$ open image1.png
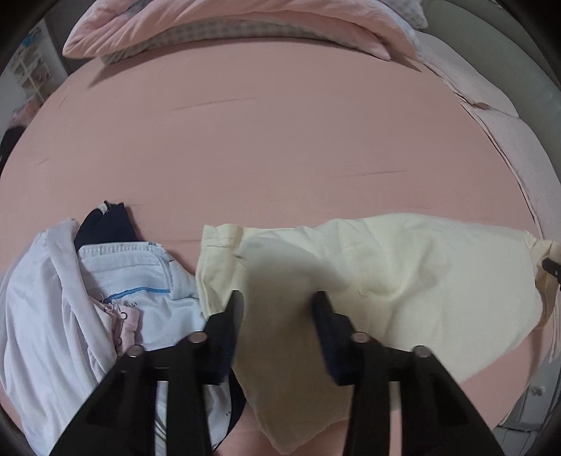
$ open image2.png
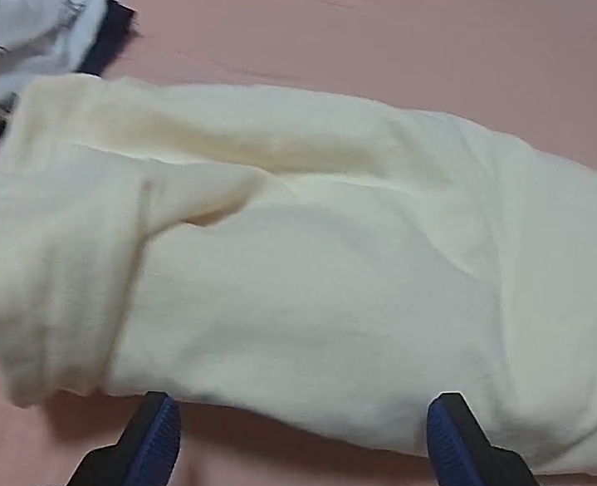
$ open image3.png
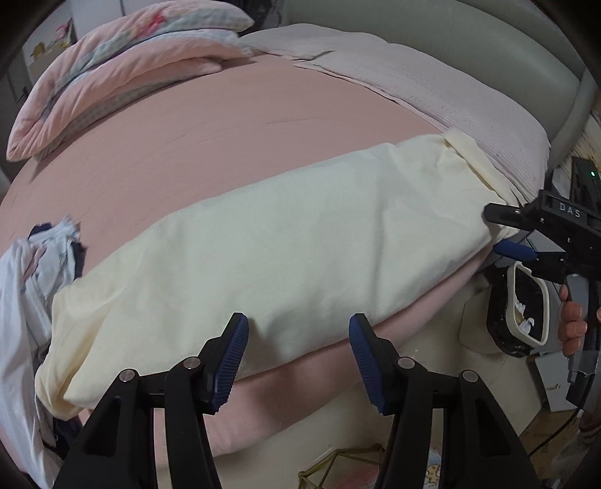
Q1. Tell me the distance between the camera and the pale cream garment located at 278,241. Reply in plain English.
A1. It's roughly 14.8 centimetres from the lens.

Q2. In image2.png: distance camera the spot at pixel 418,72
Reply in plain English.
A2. Roughly 33.7 centimetres from the viewpoint.

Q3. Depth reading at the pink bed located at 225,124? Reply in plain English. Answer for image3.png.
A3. 34.8 centimetres, roughly.

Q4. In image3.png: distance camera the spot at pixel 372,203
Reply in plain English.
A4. Close to 16.7 centimetres.

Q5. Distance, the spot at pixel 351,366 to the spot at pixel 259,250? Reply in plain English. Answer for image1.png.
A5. 10.8 centimetres

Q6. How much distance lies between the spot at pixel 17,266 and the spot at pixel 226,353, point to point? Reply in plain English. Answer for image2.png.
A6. Somewhere around 6.0 centimetres.

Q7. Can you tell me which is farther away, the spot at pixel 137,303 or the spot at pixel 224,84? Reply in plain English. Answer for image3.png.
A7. Probably the spot at pixel 224,84.

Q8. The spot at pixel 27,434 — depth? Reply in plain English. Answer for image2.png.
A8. Looks like 14.8 centimetres.

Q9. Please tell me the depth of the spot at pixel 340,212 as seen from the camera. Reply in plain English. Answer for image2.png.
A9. The depth is 16.3 centimetres.

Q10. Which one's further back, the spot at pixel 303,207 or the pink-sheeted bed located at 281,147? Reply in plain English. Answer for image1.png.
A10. The pink-sheeted bed located at 281,147 is further away.

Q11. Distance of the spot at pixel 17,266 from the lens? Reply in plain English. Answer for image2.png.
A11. Its depth is about 11.4 centimetres.

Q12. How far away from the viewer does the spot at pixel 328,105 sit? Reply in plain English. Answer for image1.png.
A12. 25.0 centimetres, roughly.

